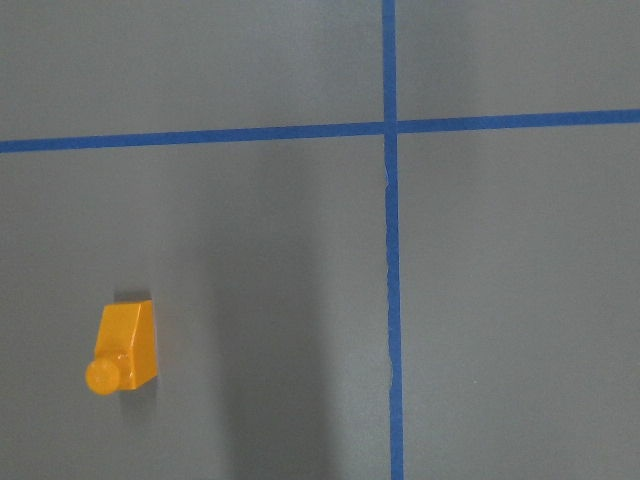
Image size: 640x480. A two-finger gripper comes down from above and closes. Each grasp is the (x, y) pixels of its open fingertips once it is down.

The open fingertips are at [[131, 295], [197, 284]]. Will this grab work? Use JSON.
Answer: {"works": false, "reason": "finger_hits_object"}

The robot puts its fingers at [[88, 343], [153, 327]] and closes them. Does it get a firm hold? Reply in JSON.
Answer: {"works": true}

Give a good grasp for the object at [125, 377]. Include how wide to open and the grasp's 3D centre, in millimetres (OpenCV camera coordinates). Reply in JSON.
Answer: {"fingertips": [[86, 344], [156, 356]], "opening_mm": 58, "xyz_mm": [-155, 87, 359]}

